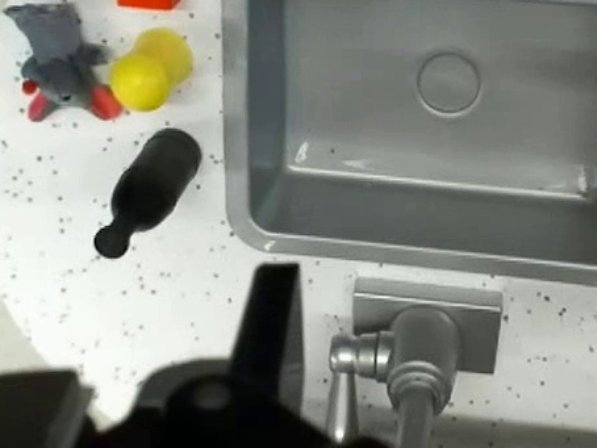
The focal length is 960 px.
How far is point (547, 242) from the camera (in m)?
0.589
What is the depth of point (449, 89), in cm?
60.4
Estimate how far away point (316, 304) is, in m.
0.602
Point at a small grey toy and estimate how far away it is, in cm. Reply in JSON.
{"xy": [63, 84], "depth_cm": 52.1}
